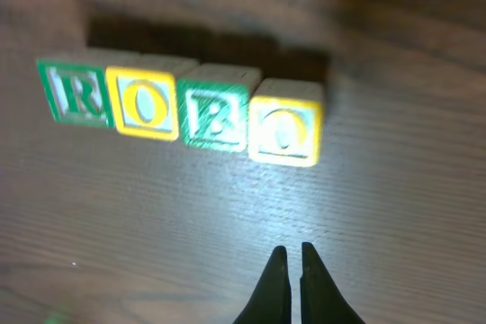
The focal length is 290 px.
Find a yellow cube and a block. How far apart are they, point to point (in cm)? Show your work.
Yellow cube: at (140, 85), depth ≈ 11.9 cm
Block: at (286, 111), depth ≈ 11.8 cm
Gap across the image ≈ 6.1 cm
Depth gap = 11.9 - 11.8 = 0.1 cm
Total distance = √(gap across the image² + depth gap²) = √(6.1² + 0.1²) = 6.1 cm
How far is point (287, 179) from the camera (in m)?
0.170
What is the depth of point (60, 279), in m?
0.244
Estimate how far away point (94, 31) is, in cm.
14.1
